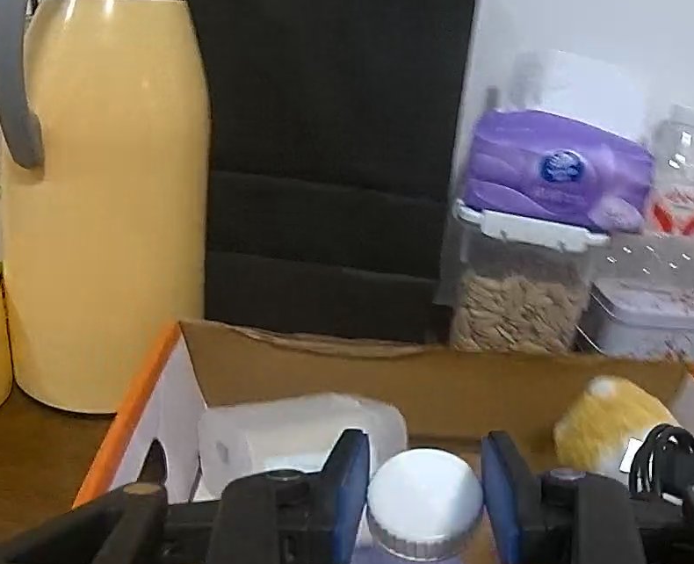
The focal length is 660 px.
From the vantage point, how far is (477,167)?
0.463m

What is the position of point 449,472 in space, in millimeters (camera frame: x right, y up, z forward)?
(22, -41, 137)

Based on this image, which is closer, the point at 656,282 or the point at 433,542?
the point at 433,542

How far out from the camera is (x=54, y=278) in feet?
1.174

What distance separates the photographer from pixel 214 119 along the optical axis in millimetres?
480

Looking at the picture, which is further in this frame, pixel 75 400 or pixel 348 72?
pixel 348 72

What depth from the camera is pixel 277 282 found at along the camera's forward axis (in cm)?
51.1

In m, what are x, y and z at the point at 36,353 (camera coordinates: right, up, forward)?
(-0.195, -0.044, 0.377)

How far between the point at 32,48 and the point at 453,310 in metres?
0.357

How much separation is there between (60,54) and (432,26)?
0.830 ft

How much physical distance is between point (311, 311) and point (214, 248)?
0.091 meters

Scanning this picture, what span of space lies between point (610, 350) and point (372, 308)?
198 millimetres

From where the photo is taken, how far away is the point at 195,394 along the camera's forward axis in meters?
0.373

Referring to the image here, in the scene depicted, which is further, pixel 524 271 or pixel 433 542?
pixel 524 271

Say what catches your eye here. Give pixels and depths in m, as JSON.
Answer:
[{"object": "white tub", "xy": [292, 432], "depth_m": 0.285}, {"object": "yellow flask", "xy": [108, 191], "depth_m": 0.348}]

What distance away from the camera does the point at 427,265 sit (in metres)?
0.500

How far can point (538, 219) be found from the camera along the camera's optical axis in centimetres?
46.0

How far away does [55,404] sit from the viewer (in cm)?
38.4
